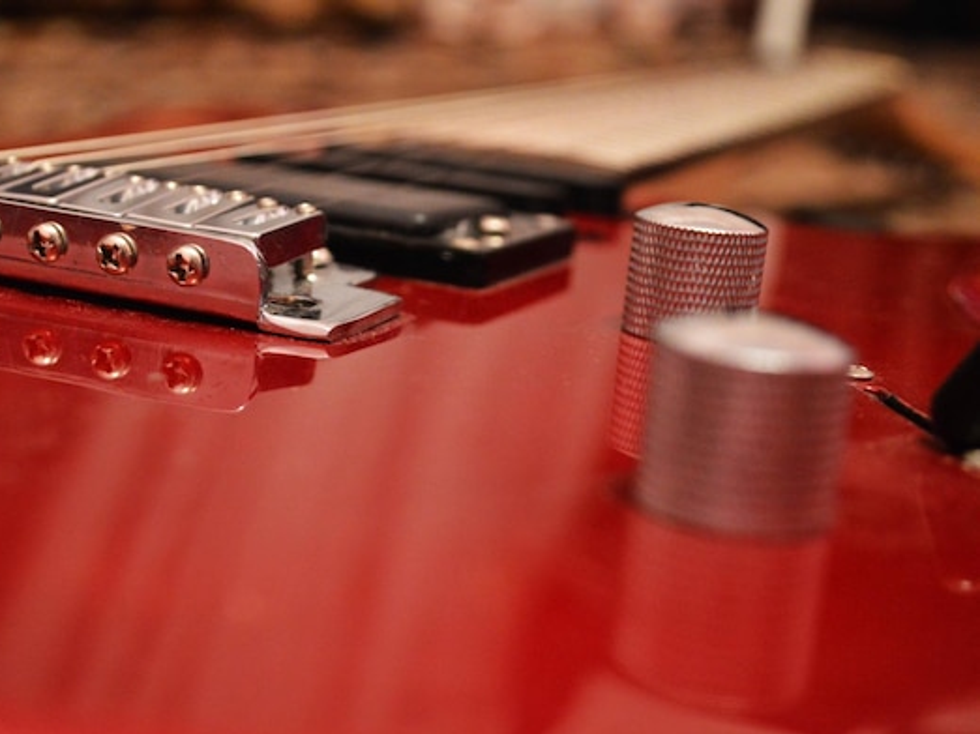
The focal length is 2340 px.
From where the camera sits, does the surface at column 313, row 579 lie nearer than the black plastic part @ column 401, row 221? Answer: yes
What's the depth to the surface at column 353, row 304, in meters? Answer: 0.344 m
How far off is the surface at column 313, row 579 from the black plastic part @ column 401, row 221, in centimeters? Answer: 12.9 cm
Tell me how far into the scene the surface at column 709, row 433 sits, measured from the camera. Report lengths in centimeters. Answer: 26.3 cm
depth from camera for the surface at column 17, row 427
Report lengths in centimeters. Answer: 29.2 cm
